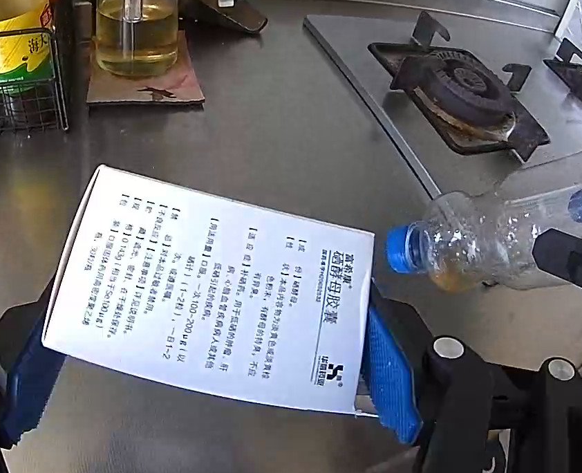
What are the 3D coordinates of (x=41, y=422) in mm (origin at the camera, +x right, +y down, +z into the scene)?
(-122, 105, 181)

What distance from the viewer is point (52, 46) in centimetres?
23.2

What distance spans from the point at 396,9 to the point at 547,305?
0.522 m

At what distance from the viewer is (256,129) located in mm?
351

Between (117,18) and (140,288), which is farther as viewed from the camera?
(117,18)

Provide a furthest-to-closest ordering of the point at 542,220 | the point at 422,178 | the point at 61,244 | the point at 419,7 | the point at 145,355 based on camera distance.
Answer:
the point at 419,7 → the point at 422,178 → the point at 61,244 → the point at 542,220 → the point at 145,355

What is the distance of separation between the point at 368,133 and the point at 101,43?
0.849 ft

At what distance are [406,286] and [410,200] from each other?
8.5cm

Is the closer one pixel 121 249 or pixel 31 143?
pixel 121 249

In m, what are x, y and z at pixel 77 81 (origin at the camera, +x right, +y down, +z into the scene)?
(-0.193, -0.138, 0.333)

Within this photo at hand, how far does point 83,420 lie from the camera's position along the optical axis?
0.622 feet

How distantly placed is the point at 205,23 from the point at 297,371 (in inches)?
17.72

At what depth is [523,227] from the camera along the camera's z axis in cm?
16.7

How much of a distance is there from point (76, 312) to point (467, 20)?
31.77 inches

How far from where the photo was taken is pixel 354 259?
0.103 m

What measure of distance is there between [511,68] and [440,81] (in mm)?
129

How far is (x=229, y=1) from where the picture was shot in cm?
42.5

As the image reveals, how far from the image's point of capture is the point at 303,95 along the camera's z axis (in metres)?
0.398

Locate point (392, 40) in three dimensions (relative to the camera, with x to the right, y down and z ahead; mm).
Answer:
(141, -247, 505)

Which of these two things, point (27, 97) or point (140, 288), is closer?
point (140, 288)

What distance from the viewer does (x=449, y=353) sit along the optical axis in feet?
0.287

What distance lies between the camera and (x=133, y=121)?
32.2 cm

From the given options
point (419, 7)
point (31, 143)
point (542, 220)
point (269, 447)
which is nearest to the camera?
point (542, 220)
